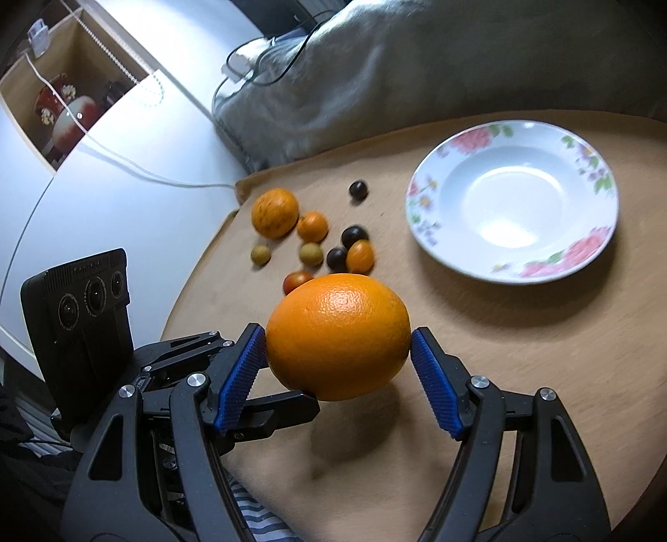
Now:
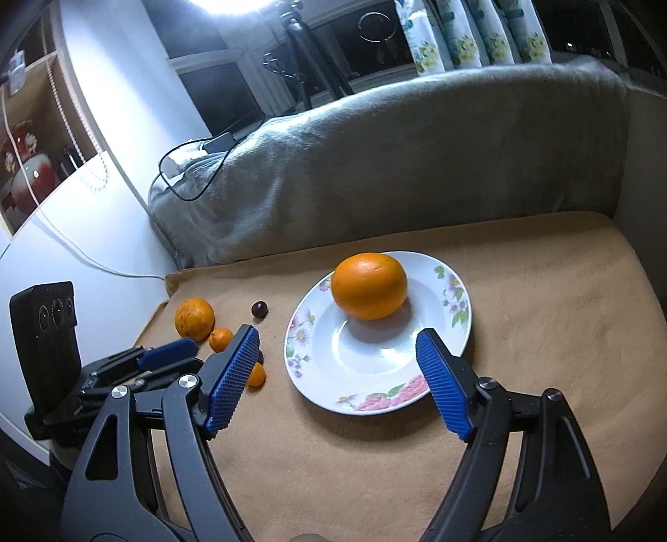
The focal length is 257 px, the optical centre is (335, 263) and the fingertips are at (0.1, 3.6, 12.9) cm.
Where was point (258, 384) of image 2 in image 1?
[367, 268]
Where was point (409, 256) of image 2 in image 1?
[532, 126]
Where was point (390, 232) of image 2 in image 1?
[503, 109]
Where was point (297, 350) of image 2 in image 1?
[424, 216]
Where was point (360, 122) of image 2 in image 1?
out of view
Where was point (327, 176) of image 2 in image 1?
[437, 40]
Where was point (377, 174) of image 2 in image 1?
[488, 43]
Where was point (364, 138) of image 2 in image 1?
[471, 6]
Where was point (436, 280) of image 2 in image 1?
[565, 150]
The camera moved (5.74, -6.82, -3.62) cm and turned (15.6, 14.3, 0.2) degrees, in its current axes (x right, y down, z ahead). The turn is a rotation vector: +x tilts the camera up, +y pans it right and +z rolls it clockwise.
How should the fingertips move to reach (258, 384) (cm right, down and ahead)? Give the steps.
Same point in image 1: (367, 268)
Lens distortion: too large to triangulate
Depth: about 25.0 cm
Right of the camera: about -8.4 cm
Down from the camera: about 13.2 cm
Offset = (right, down, depth) - fingertips = (-8.4, 13.2, 25.0) - (0.1, 3.6, 12.9) = (-8.5, 9.6, 12.1) cm
Between the fingers? no
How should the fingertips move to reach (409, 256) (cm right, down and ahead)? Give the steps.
Same point in image 1: (532, 126)
Lens distortion: too large to triangulate
Depth: about 26.7 cm
Right of the camera: about 7.9 cm
Down from the camera: about -0.8 cm
Offset = (right, down, depth) - fingertips = (7.9, -0.8, 26.7) - (0.1, 3.6, 12.9) = (7.8, -4.4, 13.8) cm
Between the fingers? no
